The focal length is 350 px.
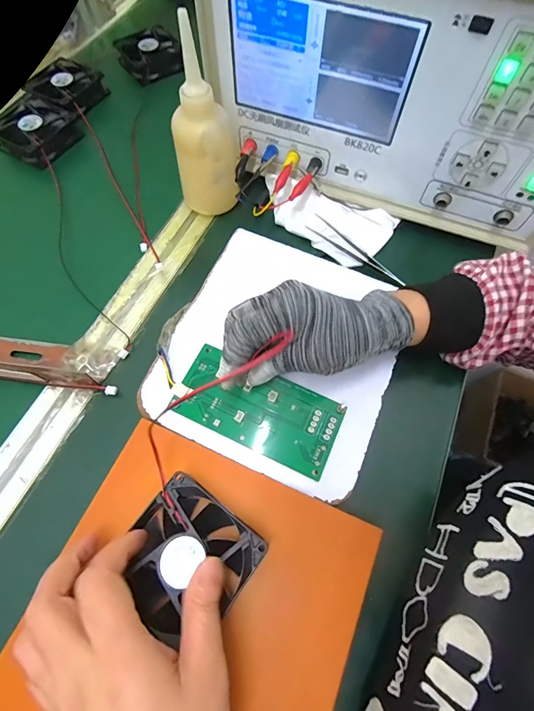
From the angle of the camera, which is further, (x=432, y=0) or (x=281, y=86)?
(x=281, y=86)

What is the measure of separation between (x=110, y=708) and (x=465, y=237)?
1.463 ft

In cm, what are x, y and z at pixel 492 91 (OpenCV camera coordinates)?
(16.6, -19.5, 25.8)

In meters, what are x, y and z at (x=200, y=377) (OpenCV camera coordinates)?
(-0.057, 0.019, 0.300)

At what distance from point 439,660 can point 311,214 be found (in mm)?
367

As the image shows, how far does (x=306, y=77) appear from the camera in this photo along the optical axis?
0.307m

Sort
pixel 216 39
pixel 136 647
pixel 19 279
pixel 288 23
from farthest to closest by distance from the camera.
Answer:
1. pixel 19 279
2. pixel 216 39
3. pixel 288 23
4. pixel 136 647

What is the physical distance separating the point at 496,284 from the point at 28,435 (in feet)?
1.316

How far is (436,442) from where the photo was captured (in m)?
0.304

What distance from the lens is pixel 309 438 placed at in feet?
0.922

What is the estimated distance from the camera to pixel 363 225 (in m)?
0.373

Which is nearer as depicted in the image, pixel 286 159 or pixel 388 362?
pixel 388 362

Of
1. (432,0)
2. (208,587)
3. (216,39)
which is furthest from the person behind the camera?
(216,39)

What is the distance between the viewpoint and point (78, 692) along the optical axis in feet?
0.537

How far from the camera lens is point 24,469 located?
0.287 metres

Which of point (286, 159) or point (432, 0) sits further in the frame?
point (286, 159)

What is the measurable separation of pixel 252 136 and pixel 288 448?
1.058 ft

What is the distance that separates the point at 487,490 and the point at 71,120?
59.3cm

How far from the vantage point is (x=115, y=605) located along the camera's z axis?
7.05 inches

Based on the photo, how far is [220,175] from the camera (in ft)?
1.150

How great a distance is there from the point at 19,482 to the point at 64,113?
445mm

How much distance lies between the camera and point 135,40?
0.500 metres

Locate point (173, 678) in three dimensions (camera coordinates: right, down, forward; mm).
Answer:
(-44, 154, 167)
